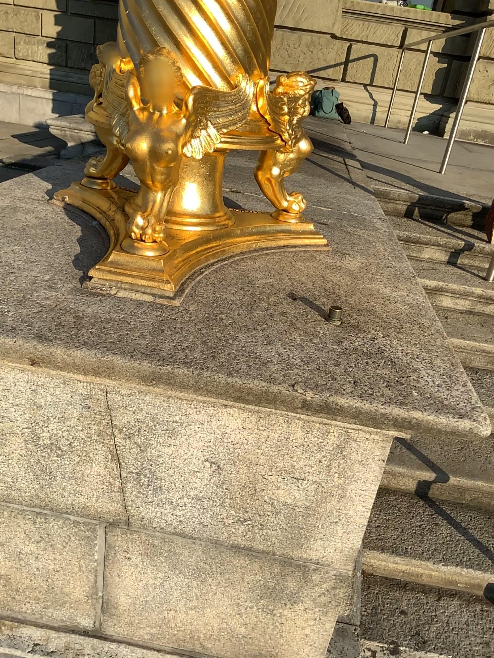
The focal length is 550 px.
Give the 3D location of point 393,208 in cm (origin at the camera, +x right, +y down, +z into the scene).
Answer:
(81, -63, 302)

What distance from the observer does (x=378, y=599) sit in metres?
1.80

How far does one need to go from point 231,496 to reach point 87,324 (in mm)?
512

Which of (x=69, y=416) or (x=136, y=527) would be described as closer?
(x=69, y=416)

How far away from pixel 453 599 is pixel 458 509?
0.33 meters

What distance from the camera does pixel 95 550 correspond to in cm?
137

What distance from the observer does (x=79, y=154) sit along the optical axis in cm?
236

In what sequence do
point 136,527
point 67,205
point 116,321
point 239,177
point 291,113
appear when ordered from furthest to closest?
point 239,177
point 67,205
point 291,113
point 136,527
point 116,321

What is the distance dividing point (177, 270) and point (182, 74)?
43 centimetres

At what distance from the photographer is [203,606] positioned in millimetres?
1408

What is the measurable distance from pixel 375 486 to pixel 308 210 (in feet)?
4.09

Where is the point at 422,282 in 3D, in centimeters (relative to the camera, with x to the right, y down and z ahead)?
(86, -19, 268)

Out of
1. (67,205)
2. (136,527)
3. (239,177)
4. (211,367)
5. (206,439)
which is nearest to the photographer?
(211,367)

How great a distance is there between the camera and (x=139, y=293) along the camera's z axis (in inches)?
48.0

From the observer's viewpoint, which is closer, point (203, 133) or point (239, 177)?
point (203, 133)

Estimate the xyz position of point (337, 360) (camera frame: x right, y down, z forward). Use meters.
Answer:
(0.18, 0.07, 1.08)

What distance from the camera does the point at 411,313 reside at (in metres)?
1.34

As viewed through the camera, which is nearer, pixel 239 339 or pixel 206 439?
pixel 239 339

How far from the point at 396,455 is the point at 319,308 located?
1020 mm

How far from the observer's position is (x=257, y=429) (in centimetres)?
117

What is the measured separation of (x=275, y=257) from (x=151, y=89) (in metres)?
0.57

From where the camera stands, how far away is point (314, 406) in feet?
3.23

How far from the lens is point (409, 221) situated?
305 centimetres
